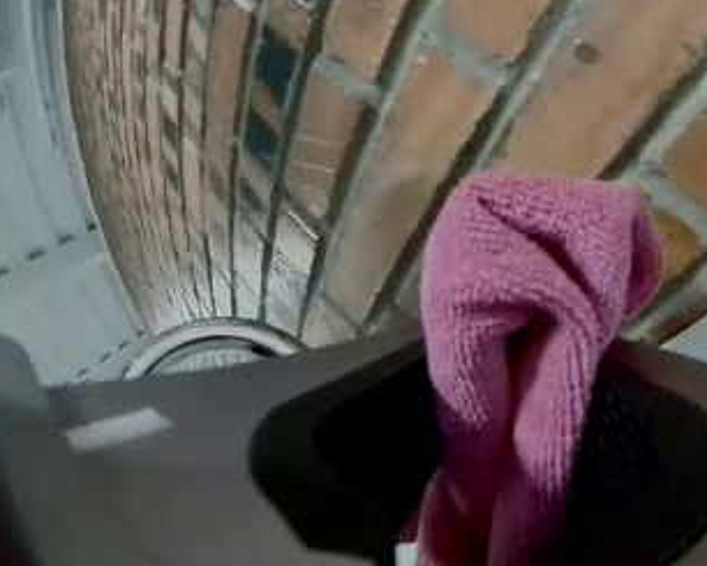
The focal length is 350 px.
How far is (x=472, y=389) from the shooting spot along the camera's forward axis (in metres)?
0.08

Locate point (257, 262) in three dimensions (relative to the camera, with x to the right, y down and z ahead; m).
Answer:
(-0.102, -0.019, 0.402)

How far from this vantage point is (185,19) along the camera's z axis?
28.0cm

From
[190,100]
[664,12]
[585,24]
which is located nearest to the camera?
[664,12]

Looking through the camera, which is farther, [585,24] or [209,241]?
[209,241]

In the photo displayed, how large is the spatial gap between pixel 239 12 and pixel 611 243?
286 mm

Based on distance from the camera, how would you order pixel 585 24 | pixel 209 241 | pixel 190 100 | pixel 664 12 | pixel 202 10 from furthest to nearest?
pixel 209 241, pixel 190 100, pixel 202 10, pixel 585 24, pixel 664 12

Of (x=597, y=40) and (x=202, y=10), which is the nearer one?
(x=597, y=40)

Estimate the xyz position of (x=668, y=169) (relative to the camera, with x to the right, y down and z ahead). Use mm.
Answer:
(119, -36, 92)

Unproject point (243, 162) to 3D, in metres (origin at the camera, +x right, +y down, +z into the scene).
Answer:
(-0.101, -0.099, 0.312)

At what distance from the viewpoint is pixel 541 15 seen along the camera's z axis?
0.299 feet

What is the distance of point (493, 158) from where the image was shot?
0.477ft

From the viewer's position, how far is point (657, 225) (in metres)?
0.11

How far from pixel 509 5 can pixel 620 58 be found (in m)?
0.05

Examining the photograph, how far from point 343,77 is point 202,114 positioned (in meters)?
0.21

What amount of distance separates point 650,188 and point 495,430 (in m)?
0.11

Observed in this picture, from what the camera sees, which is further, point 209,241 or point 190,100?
point 209,241

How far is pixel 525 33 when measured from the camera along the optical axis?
0.10 m

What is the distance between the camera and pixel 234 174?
13.25 inches

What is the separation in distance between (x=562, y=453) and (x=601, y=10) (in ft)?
0.47

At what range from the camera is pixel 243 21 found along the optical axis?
0.22 meters

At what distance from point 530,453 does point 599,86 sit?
0.13 meters

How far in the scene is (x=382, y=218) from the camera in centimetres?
22.2
